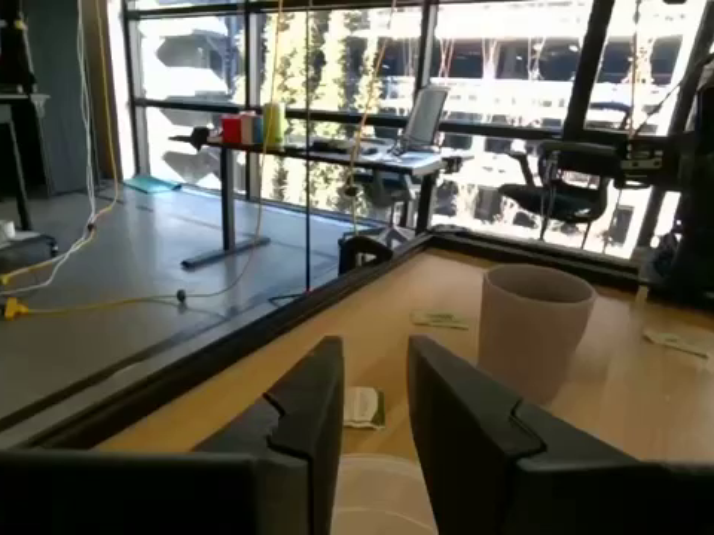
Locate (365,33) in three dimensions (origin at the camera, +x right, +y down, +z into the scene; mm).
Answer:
(50, -1639, 3388)

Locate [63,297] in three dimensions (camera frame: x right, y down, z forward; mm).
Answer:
(-1560, 162, 2424)

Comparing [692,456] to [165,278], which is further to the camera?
[165,278]

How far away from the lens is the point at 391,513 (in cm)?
30.0

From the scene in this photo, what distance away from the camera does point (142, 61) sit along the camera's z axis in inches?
173.00

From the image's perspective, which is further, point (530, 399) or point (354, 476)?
point (530, 399)

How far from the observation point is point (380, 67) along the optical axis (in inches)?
134.29

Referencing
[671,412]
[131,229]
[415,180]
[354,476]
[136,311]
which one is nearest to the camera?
[354,476]

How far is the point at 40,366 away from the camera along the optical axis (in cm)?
184.6

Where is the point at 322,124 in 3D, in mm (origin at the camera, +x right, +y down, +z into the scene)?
(-276, -1100, 3694)

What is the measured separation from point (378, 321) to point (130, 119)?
4.730 m

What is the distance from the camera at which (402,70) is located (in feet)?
10.981

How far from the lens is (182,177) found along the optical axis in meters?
4.543

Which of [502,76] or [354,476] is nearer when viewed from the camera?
[354,476]

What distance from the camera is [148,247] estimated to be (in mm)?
3229

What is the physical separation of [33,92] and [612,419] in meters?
4.009

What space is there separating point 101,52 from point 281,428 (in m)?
4.976

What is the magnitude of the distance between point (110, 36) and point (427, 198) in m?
3.402

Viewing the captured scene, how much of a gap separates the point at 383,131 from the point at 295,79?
833 millimetres

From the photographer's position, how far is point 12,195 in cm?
353.4

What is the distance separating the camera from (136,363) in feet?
6.342

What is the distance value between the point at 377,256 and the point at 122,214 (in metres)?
3.795

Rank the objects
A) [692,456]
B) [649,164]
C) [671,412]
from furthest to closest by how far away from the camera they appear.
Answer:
[649,164] → [671,412] → [692,456]
